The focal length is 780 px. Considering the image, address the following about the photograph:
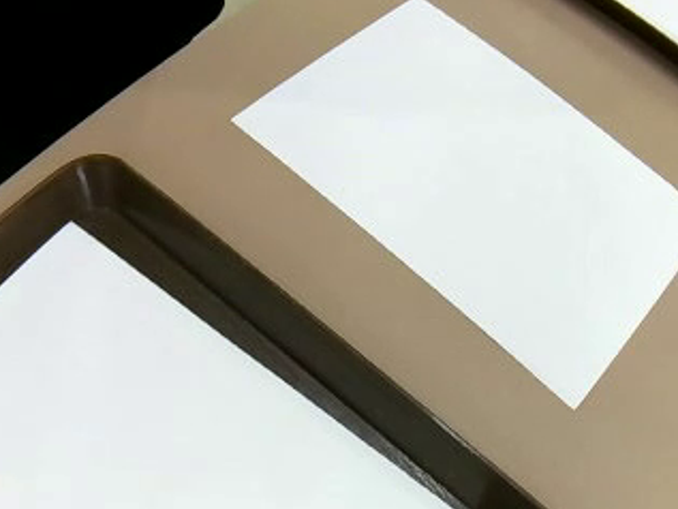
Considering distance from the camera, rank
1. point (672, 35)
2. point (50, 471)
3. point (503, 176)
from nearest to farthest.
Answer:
1. point (50, 471)
2. point (503, 176)
3. point (672, 35)

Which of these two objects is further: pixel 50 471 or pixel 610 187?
pixel 610 187

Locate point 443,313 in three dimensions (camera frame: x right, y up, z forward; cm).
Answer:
(6.5, -3.6, 47.4)

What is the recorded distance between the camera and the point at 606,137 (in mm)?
577

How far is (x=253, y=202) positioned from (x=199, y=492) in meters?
0.19

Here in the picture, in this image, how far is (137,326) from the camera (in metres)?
0.43

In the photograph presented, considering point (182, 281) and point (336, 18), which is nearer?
point (182, 281)

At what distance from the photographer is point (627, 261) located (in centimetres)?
51.8

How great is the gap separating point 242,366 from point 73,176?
0.521 feet

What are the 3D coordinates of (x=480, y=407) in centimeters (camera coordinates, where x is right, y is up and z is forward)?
(8.4, -8.9, 44.5)

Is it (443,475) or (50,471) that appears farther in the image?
(443,475)

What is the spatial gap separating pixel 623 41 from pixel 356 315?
381 millimetres

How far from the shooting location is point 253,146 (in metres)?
0.52

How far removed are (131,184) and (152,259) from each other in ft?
0.16

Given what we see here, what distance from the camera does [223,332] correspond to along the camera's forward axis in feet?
1.44

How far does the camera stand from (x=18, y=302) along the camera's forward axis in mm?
428

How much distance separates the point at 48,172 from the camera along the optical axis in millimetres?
485

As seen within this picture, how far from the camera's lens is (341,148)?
0.53m

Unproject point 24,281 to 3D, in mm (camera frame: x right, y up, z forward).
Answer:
(-187, -12, 436)

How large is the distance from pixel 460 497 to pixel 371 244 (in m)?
0.17

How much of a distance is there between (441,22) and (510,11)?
0.07m

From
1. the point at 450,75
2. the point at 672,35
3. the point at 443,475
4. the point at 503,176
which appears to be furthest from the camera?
the point at 672,35

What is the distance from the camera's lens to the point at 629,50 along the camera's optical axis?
0.64m
